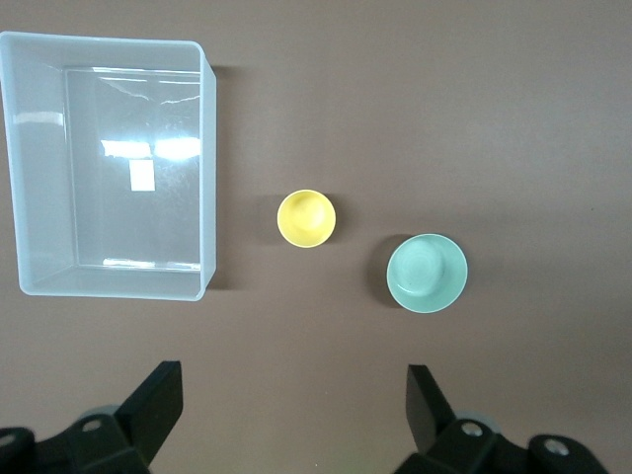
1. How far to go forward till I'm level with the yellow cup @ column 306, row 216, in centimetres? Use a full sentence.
The yellow cup @ column 306, row 216 lies ahead of the gripper tips, along the gripper axis, by 42.8 centimetres.
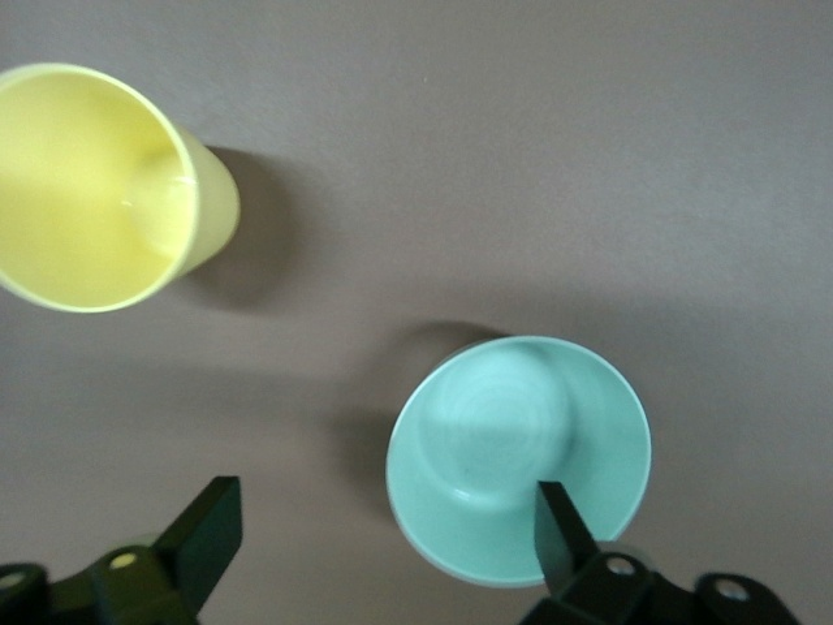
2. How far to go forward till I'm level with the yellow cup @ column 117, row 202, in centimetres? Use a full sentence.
The yellow cup @ column 117, row 202 lies ahead of the gripper tips, along the gripper axis, by 7.4 centimetres.
